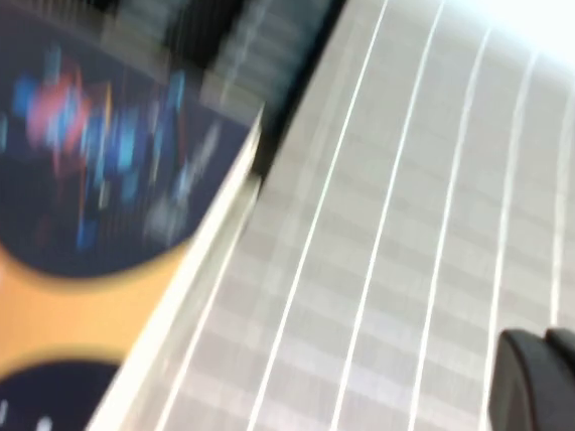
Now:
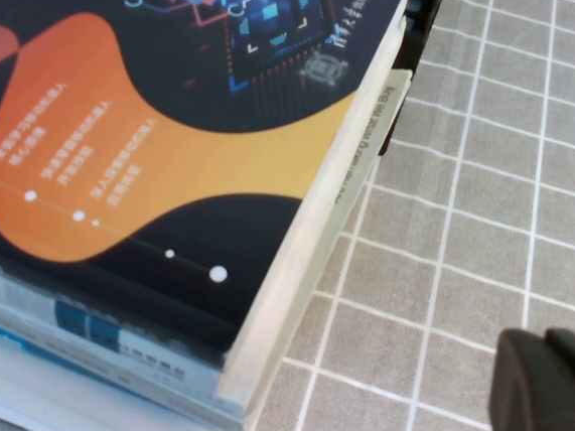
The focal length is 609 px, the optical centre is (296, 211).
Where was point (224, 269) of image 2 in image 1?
[47, 428]
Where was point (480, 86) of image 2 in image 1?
[341, 170]
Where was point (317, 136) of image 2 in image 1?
[151, 295]
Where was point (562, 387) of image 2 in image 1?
on the gripper
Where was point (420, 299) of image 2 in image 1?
[258, 379]
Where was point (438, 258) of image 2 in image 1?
[279, 339]
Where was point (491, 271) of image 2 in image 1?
[324, 353]
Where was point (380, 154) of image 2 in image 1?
hidden
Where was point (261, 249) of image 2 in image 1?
[84, 410]
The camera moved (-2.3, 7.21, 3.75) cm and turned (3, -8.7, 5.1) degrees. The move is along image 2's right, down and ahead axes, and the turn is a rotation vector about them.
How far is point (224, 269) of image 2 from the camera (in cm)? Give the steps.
Match in image 1: (47, 428)
Lens distortion: small
Without the rotation = (47, 428) rotated by (-3, 8.7, -5.1) degrees = (166, 470)
Shift in y = 470 − 269 = 201 px
Pixels from centre = 470 − 211 = 259 px
Depth = (focal length × move down − pixels from centre × move ahead) / shift = (609 × 7.21 − 259 × 3.75) / 201 = (4390.89 − 971.25) / 201 = 3419.64 / 201 = 17.0 cm
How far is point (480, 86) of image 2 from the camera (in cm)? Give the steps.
Match in image 1: (341, 170)
Lens distortion: small
Without the rotation = (341, 170) rotated by (-3, 8.7, -5.1) degrees = (433, 193)
Shift in y = 193 − 86 = 107 px
Pixels from centre = 193 − 211 = -18 px
Depth = (focal length × move down − pixels from centre × move ahead) / shift = (609 × 7.21 − (-18) × 3.75) / 107 = (4390.89 − (-67.5)) / 107 = 4458.39 / 107 = 41.7 cm
